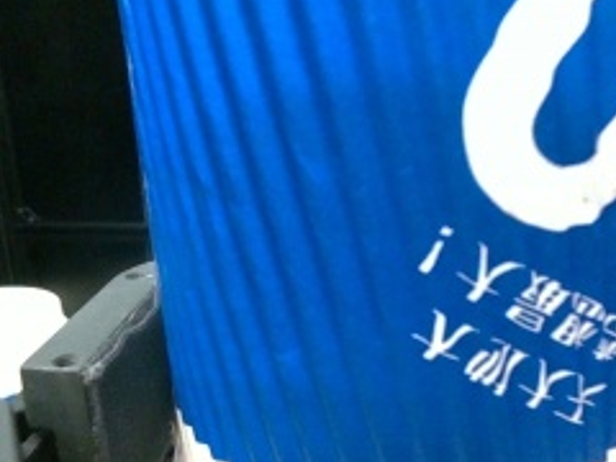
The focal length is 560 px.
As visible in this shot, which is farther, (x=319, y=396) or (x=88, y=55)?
(x=88, y=55)

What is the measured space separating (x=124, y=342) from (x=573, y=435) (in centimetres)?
5.6

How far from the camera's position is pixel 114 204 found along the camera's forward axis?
1.276 meters

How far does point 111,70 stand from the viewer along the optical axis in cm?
120.3

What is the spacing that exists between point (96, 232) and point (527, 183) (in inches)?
52.30

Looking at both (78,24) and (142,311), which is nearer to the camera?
(142,311)

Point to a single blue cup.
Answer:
(388, 209)

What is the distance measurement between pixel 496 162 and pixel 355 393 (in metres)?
0.026

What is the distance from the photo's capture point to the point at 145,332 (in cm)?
7.8

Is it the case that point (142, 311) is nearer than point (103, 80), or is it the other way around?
point (142, 311)

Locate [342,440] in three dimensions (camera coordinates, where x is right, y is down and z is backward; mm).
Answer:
(4, 22, -57)

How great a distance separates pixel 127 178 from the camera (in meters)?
1.256

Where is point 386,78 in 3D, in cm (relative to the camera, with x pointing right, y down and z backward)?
(0.7, -1.3, -4.7)

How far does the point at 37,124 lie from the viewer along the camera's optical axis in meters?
1.258

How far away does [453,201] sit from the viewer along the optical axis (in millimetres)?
49

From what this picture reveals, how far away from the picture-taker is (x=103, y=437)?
0.069m

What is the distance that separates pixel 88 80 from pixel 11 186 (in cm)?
29.2

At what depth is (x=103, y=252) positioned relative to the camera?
4.262ft
